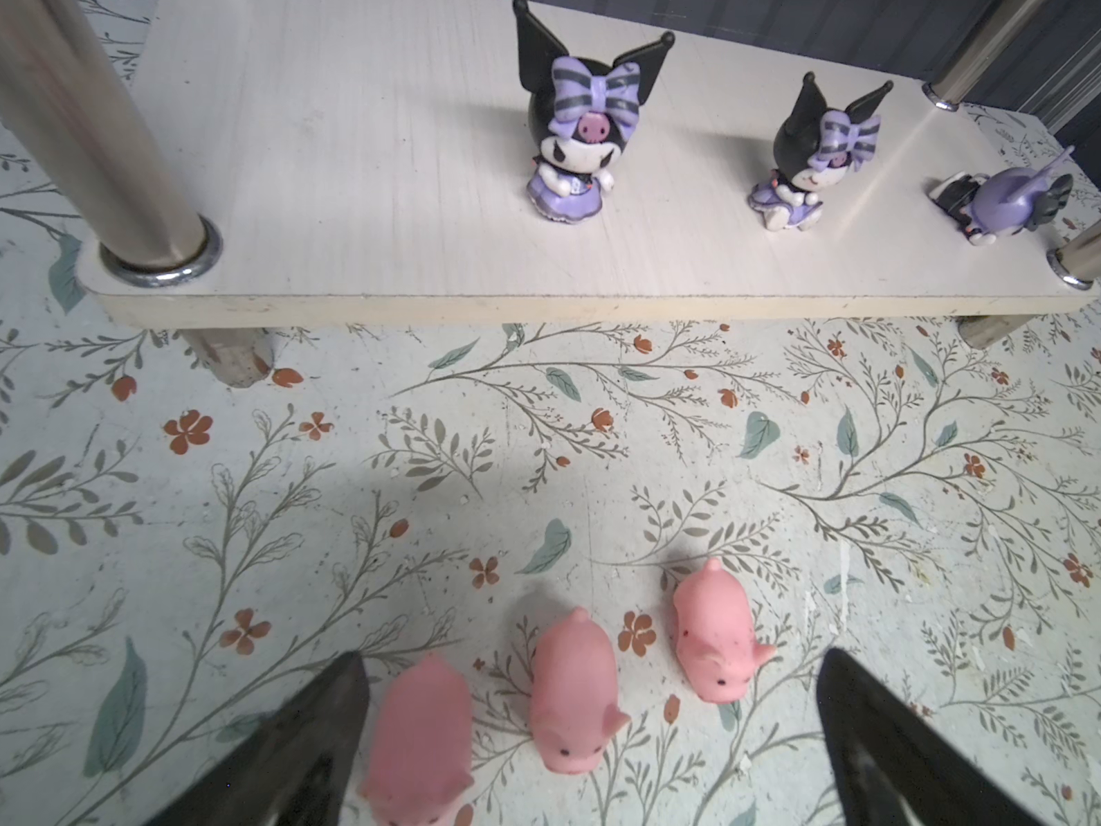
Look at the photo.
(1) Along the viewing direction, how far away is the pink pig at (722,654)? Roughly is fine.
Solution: ~18 cm
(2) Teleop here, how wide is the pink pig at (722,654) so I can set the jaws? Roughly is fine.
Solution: ~3 cm
